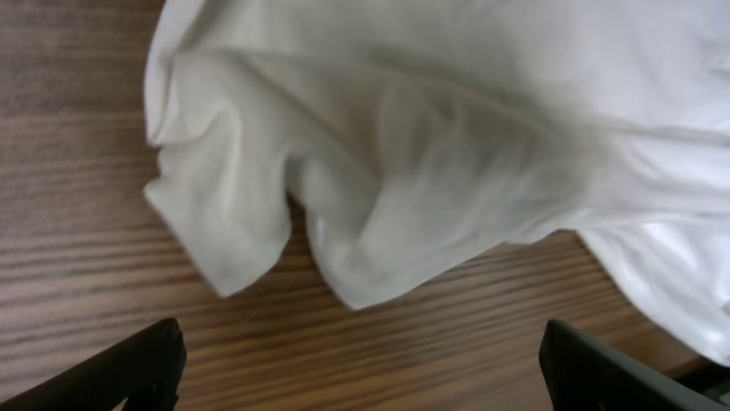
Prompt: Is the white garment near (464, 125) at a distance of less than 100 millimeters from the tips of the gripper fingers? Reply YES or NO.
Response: YES

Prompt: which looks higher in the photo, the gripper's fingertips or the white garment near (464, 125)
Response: the white garment near (464, 125)

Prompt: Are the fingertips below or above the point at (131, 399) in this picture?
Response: above

